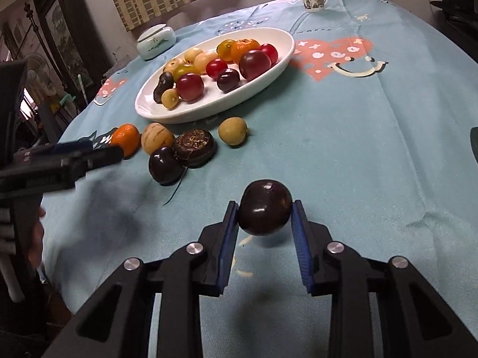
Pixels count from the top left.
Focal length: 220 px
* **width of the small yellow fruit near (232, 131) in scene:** 2.7cm
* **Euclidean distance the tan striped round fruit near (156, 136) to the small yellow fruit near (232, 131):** 8.1cm
